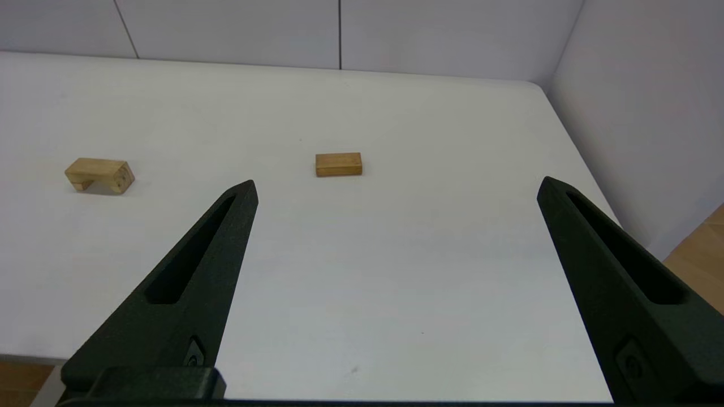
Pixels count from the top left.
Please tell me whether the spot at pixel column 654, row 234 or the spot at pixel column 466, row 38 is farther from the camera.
The spot at pixel column 466, row 38
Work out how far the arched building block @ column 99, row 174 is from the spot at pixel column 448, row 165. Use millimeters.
412 mm
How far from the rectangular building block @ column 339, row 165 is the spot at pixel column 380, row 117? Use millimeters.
146 mm
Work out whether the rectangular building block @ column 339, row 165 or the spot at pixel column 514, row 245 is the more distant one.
The rectangular building block @ column 339, row 165
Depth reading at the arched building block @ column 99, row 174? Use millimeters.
407 mm
